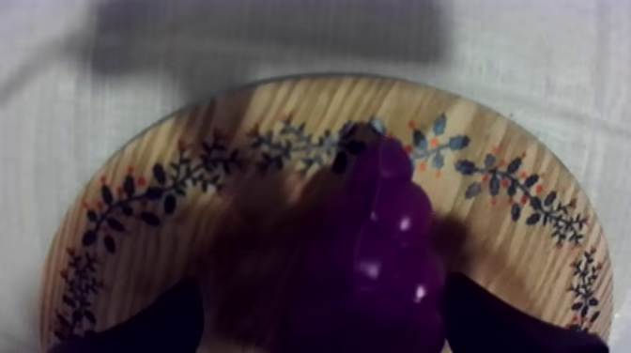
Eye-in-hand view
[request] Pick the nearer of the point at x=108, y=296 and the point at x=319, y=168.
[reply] the point at x=319, y=168
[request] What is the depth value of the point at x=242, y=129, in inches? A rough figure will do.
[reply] 5 inches from the camera.
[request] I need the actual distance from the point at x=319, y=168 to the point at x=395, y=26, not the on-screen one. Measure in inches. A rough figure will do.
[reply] 3 inches
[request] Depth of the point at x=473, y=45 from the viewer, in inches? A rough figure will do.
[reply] Its depth is about 6 inches.
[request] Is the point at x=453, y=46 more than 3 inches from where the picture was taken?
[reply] yes
